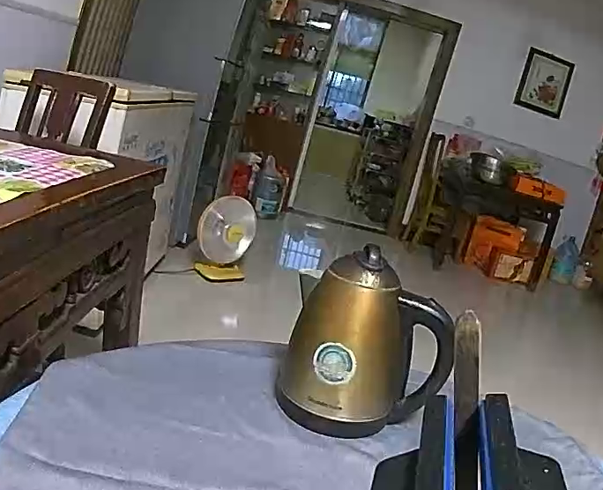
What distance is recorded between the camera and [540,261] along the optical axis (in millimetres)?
4181

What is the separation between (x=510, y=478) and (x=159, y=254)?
2837 mm

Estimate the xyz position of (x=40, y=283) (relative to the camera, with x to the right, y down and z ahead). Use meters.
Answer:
(-0.348, 0.044, 0.650)

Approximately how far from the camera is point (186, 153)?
2.919m

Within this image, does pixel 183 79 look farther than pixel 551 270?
No

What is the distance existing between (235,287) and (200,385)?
210.4cm

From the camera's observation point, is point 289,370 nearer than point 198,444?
No

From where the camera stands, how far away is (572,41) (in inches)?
172.94

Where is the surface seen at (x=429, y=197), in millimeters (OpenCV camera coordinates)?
(1119, -419, 4665)

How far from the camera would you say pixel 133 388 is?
662 mm

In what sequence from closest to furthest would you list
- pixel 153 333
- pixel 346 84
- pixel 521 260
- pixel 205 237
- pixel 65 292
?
pixel 65 292
pixel 153 333
pixel 205 237
pixel 521 260
pixel 346 84

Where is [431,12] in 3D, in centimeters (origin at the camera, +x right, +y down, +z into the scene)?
(105.9, -209.8, 445.3)

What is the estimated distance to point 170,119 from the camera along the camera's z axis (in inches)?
92.19

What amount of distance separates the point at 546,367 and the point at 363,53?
11.149 ft

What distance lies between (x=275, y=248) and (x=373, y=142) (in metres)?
1.897

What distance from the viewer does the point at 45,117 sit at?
143.8 cm

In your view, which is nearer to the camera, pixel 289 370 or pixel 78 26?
pixel 289 370

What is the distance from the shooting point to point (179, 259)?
9.885 ft

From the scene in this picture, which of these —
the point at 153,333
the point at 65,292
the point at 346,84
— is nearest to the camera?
the point at 65,292

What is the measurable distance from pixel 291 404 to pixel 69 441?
29.0cm

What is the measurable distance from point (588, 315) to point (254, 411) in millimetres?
3841

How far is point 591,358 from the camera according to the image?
2819mm

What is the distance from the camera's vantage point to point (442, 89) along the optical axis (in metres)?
4.620
